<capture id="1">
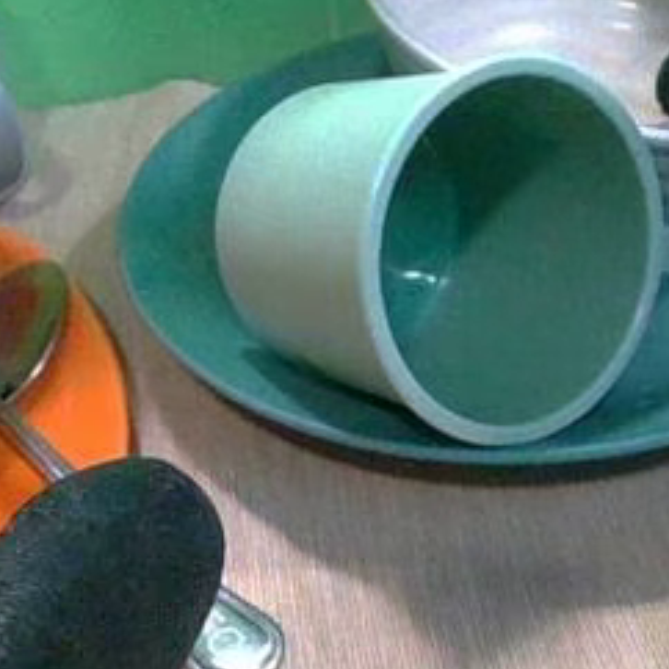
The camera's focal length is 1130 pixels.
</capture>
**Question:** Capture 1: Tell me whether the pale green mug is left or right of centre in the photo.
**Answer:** Right

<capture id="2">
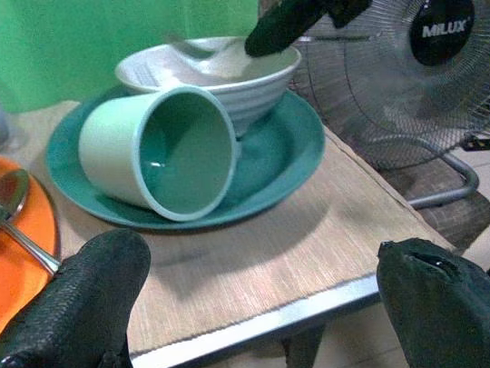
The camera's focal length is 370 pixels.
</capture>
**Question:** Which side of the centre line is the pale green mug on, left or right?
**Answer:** Left

